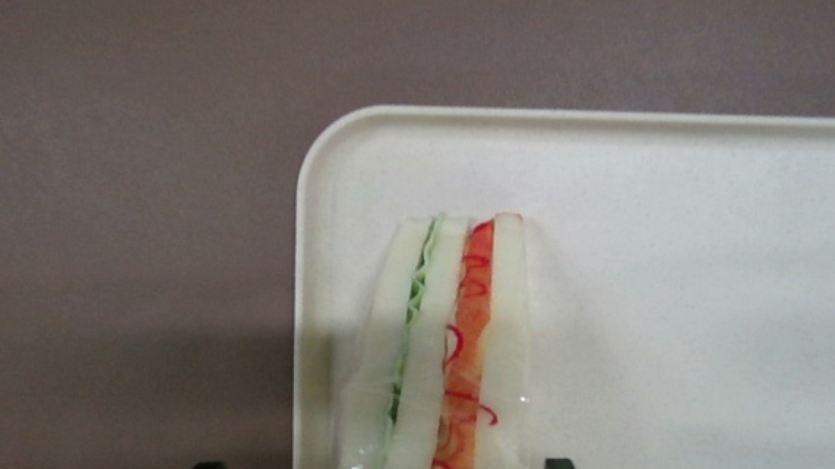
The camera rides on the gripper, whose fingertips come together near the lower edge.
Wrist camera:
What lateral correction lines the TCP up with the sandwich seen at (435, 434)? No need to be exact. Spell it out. Right five millimetres.
